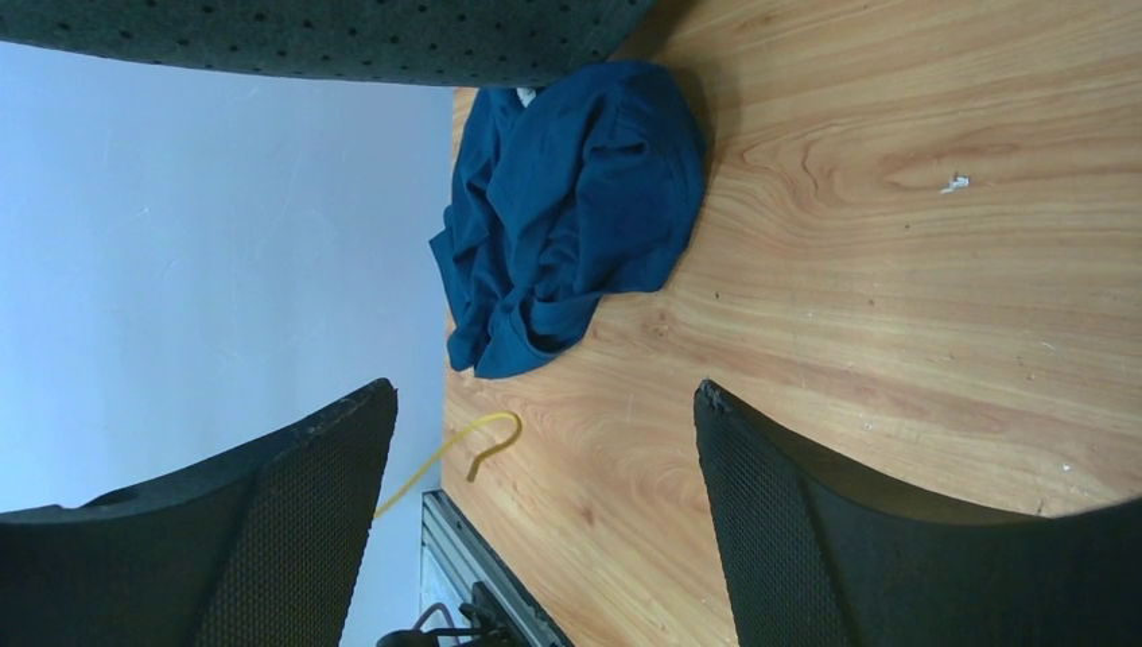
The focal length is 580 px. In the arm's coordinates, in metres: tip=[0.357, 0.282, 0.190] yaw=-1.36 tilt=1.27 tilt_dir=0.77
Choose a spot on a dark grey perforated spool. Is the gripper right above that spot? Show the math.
Dark grey perforated spool: pixel (509, 43)
Where the gripper would land: (915, 385)
Gap right in the image ~ -0.156 m
Gap up in the image ~ 0.192 m
Image right, in the arm's axes = (cos(yaw), sin(yaw)) = (cos(-1.36), sin(-1.36)) = (0.209, -0.978)
Image up, in the arm's axes = (-sin(yaw), cos(yaw)) = (0.978, 0.209)
Move = gap right * image right + gap up * image up = -0.156 * (0.209, -0.978) + 0.192 * (0.978, 0.209) = (0.155, 0.193) m
New position = tip + move = (0.357, 0.282) + (0.155, 0.193) = (0.512, 0.475) m
Distance to move = sqrt(0.155**2 + 0.193**2) = 0.248 m
Lined up (within 0.02 m)? 0.248 >= 0.02, so no
